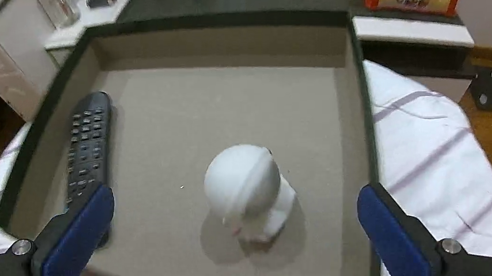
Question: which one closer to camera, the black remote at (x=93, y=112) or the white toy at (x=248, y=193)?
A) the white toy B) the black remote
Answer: A)

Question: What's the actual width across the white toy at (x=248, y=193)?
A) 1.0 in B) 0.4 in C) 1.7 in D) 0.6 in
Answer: C)

